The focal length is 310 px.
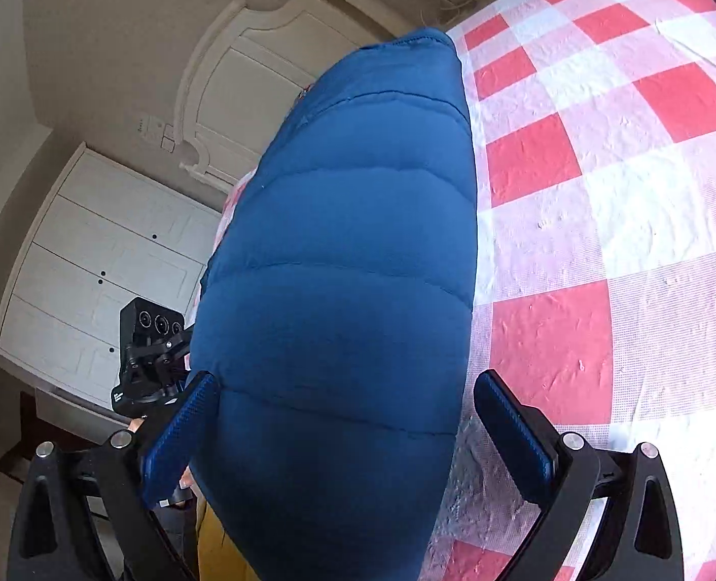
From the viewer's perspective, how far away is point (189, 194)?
2.102m

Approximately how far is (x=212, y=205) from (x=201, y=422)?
2489 millimetres

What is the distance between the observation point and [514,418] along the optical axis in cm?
8.2

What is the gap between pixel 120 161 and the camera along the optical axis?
1.759m

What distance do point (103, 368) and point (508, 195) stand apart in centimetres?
240.5

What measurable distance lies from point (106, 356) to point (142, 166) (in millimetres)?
1423

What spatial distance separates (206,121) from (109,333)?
154.8cm

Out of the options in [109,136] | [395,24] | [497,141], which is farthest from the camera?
[109,136]

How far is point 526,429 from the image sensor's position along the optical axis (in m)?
0.076

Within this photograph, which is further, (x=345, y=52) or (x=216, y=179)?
(x=216, y=179)

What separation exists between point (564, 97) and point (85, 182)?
2690 millimetres

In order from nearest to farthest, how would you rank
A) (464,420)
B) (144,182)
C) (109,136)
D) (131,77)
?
1. (464,420)
2. (131,77)
3. (109,136)
4. (144,182)

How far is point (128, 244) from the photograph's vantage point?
5.923 feet

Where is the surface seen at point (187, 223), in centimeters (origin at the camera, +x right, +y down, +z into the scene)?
(-129.5, -51.5, 210.6)

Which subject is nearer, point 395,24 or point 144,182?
point 395,24

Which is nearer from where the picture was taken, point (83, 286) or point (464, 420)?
point (464, 420)

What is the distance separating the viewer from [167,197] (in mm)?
2006

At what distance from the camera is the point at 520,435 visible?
7.7 centimetres

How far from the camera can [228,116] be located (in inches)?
50.37

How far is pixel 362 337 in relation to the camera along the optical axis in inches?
4.24

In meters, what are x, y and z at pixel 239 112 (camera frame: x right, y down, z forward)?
(-0.559, -0.856, 1.249)

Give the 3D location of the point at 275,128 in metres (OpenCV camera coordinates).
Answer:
(-0.390, -0.780, 1.328)

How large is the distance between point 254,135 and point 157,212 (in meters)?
1.148
